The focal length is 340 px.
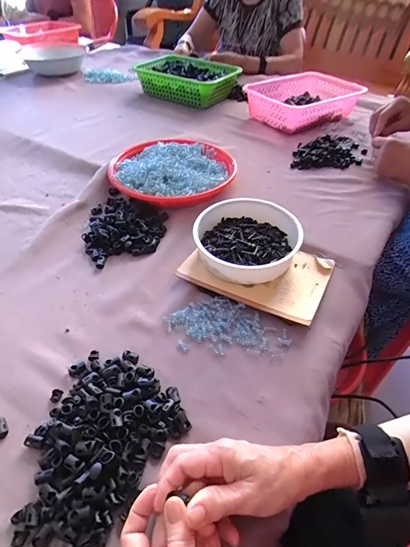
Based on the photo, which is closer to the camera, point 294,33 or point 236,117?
point 236,117

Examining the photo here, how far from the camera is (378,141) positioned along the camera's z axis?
70.5cm

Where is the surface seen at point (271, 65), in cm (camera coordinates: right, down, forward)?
(25.8, -80.2, 130.1)

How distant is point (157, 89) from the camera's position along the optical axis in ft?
3.336

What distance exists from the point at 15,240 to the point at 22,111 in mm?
595

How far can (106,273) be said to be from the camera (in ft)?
1.736

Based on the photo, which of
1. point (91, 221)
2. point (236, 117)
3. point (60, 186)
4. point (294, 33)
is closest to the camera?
point (91, 221)

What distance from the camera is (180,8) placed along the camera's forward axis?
2.282 metres

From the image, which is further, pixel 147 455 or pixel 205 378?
pixel 205 378

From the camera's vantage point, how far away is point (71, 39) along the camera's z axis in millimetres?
1472

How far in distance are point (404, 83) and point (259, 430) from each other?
2.159 meters

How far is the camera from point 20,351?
1.389 ft

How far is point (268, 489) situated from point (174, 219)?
45.2 centimetres

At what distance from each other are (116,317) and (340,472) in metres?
0.315

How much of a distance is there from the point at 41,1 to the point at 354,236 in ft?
6.673

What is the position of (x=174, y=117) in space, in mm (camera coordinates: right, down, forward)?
(-84, -432, 937)

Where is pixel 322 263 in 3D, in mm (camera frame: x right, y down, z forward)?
(186, -15, 532)

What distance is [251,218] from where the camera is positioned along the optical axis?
0.584 meters

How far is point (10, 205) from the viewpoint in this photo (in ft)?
2.140

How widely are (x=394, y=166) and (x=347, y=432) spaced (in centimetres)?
57.9

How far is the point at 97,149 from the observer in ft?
2.715

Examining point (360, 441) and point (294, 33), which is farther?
point (294, 33)

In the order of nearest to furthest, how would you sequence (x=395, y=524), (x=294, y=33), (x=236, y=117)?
(x=395, y=524)
(x=236, y=117)
(x=294, y=33)
